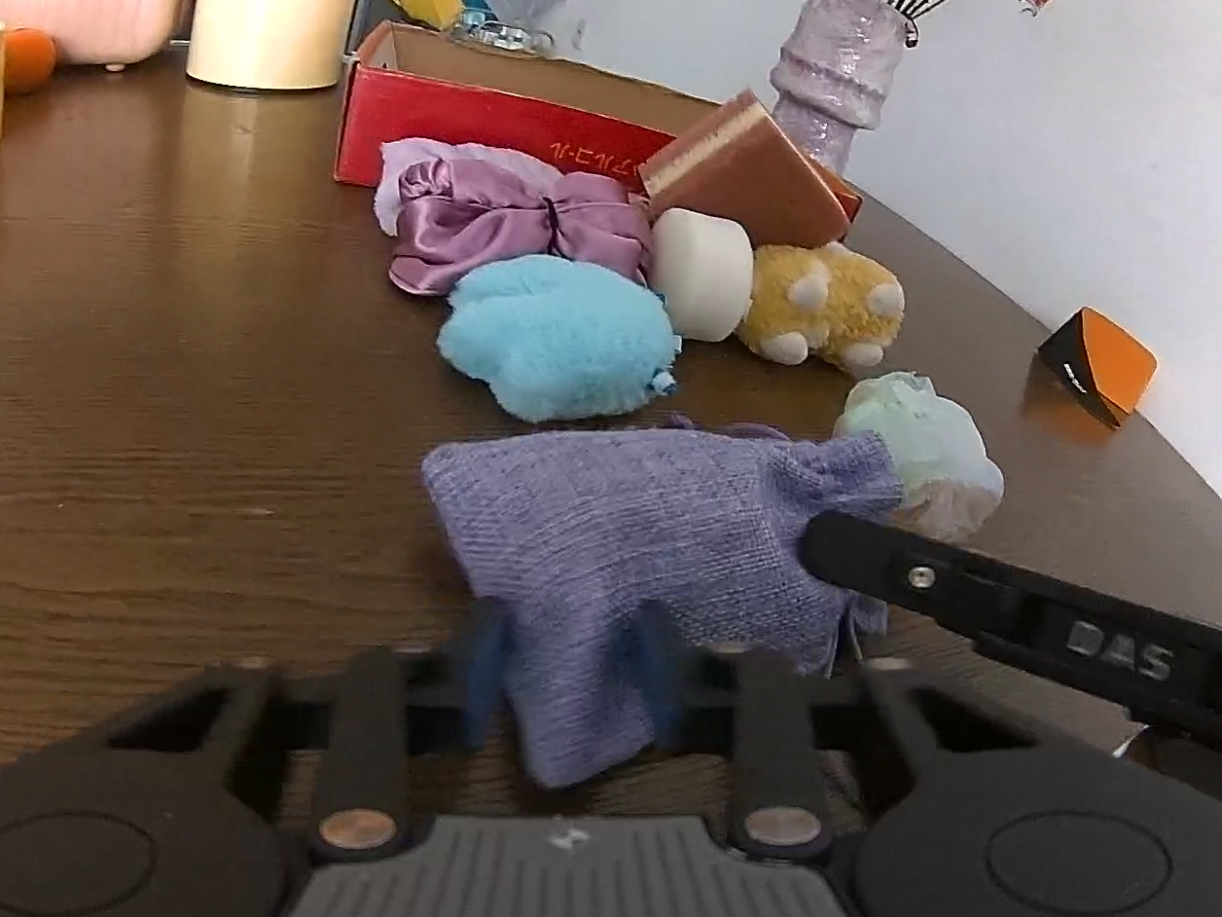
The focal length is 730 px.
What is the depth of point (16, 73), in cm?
38.1
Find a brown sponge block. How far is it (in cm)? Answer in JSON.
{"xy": [749, 181], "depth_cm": 31.8}
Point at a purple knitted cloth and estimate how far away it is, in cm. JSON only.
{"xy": [637, 536], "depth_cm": 15.7}
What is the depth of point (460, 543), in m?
0.163
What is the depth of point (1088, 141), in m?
0.618
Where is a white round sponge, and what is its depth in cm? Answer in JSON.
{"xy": [705, 274], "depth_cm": 30.4}
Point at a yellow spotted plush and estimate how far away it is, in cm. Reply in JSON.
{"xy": [827, 303], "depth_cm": 34.0}
